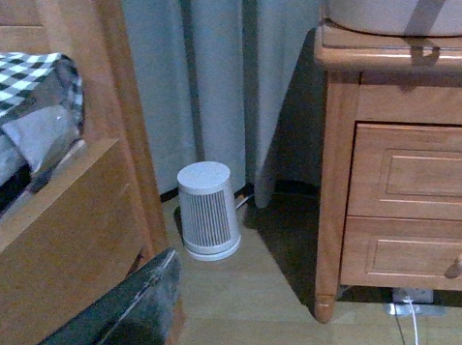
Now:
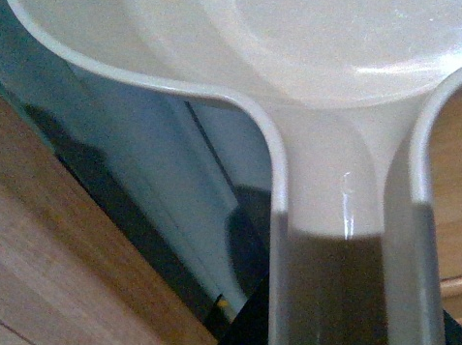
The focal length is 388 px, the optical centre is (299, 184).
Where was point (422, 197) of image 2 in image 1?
moved
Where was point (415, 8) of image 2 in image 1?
out of view
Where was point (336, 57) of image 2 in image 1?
out of view
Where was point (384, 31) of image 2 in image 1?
out of view
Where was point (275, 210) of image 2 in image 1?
moved
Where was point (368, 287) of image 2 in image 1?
moved
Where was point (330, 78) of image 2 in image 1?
out of view
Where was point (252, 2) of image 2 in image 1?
out of view
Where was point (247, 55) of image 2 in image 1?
out of view
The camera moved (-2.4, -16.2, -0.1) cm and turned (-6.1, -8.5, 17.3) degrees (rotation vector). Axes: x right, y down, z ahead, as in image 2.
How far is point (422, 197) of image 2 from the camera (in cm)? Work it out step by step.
Match in image 1: it moved, so can't triangulate
Depth by eye ≈ 6.8 cm
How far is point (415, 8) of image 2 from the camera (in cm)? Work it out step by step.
Match in image 1: out of view, so can't triangulate
Depth by eye ≈ 14.8 cm
